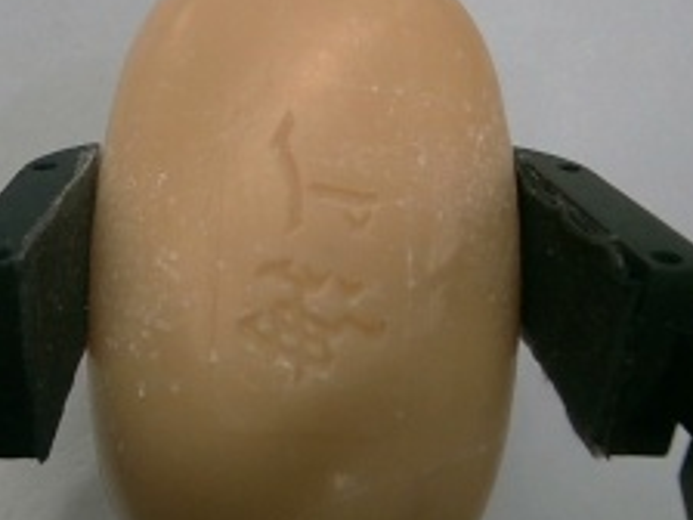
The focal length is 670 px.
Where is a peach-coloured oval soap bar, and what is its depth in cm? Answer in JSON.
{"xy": [304, 304], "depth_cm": 8.1}
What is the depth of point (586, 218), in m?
0.084
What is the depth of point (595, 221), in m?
0.082
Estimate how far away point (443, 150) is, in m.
0.089
